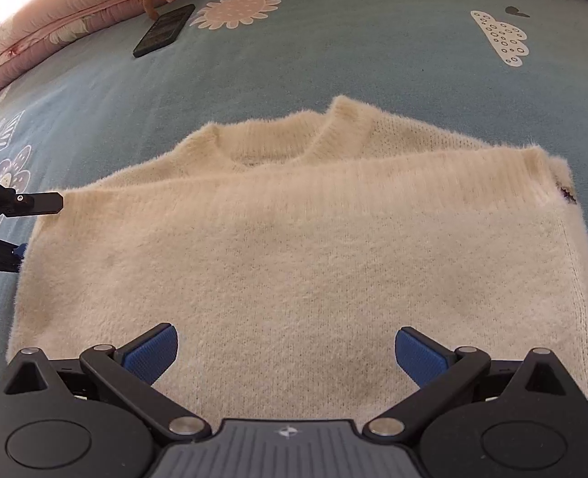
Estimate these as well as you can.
Which of the two, the spot at pixel (5,239) or the spot at pixel (505,221), is further from the camera?
=> The spot at pixel (5,239) lies farther out.
Work out how far the spot at pixel (332,128) is from the camera's viewpoint. [centimetres]
=> The spot at pixel (332,128) sits about 25.6 centimeters away.
depth check: the spot at pixel (538,304) vs the spot at pixel (37,149), which is farther
=> It would be the spot at pixel (37,149).
For this image, determine the depth of the spot at pixel (82,2). [centimetres]
=> 53.1 centimeters.
What distance is there between the spot at pixel (538,304) and the spot at pixel (37,149), in centimetres?
=> 62.1 centimeters or so.
